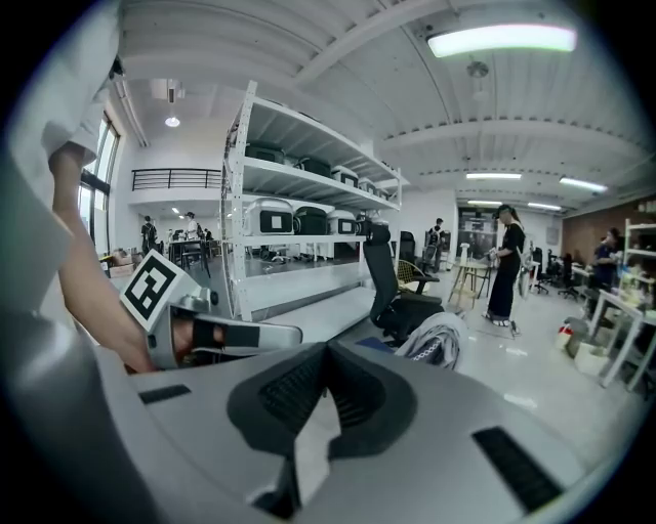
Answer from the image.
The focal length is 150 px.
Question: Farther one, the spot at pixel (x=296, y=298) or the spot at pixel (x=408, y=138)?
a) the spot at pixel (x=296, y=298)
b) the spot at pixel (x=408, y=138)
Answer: b) the spot at pixel (x=408, y=138)

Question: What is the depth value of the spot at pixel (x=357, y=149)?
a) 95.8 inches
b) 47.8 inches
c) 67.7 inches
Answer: b) 47.8 inches

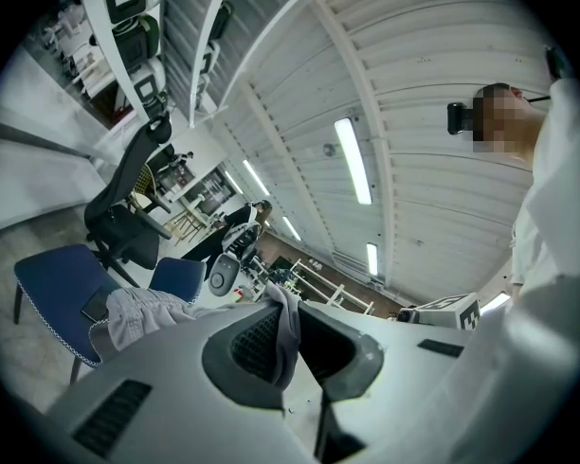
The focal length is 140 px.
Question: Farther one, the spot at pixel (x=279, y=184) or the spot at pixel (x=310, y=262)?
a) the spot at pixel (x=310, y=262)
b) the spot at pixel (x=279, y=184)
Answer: a) the spot at pixel (x=310, y=262)

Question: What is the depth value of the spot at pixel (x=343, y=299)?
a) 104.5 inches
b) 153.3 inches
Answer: b) 153.3 inches

